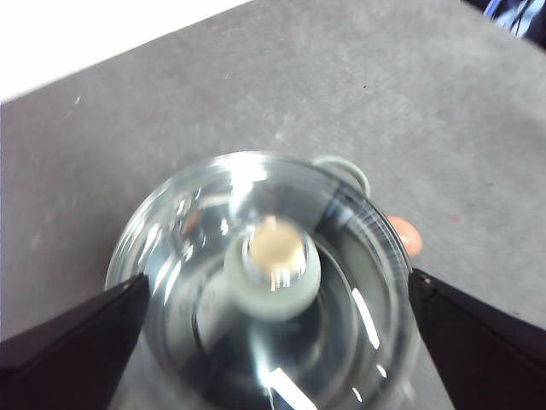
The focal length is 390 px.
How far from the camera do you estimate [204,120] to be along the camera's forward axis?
22.05 inches

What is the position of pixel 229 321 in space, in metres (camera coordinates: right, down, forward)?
(-0.051, 0.117, 0.392)

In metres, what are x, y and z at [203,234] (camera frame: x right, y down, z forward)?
(-0.072, 0.027, 0.367)

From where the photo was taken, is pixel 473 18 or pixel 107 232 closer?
pixel 107 232

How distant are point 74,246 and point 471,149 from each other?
21.95 inches

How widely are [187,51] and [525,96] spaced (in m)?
0.572

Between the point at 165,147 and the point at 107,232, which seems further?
the point at 165,147

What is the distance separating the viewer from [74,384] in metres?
0.091

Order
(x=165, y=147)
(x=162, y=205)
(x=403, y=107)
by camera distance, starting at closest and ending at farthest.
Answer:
(x=162, y=205) < (x=165, y=147) < (x=403, y=107)

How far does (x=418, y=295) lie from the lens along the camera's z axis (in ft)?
0.408

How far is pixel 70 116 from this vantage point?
54.1 cm

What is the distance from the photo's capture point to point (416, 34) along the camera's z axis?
722mm

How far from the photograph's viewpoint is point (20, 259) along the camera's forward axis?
434mm

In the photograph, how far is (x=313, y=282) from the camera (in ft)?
0.899

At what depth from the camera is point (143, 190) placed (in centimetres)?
49.1

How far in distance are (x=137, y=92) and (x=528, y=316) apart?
59.4 cm

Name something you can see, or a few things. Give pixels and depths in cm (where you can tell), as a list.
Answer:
- lid (271, 282): 25.9 cm
- egg (407, 233)
- sage-green knob (274, 264): 25.7 cm

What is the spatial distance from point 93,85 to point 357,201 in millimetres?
440
